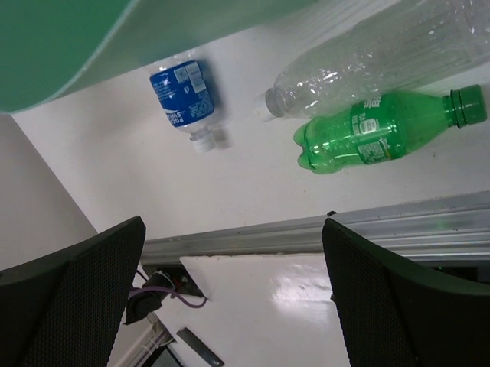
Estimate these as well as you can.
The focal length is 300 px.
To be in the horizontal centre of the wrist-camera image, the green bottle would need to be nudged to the left.
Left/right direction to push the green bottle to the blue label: left.
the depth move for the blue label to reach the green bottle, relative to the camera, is closer
